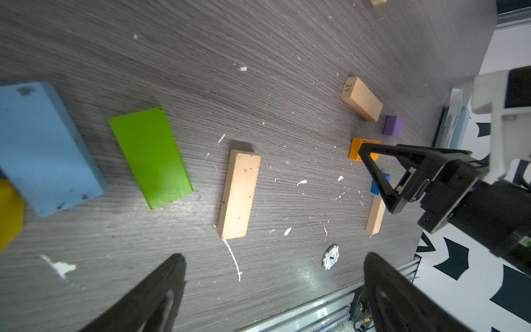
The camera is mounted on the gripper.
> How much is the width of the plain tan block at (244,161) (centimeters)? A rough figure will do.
~3 cm
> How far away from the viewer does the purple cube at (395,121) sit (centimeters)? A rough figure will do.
~29 cm
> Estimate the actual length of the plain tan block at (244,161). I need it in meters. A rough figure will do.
~0.08 m
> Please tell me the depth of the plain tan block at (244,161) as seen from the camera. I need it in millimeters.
~160 mm
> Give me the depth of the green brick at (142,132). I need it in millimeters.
~115 mm
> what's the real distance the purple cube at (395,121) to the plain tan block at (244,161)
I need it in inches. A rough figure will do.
~10 in
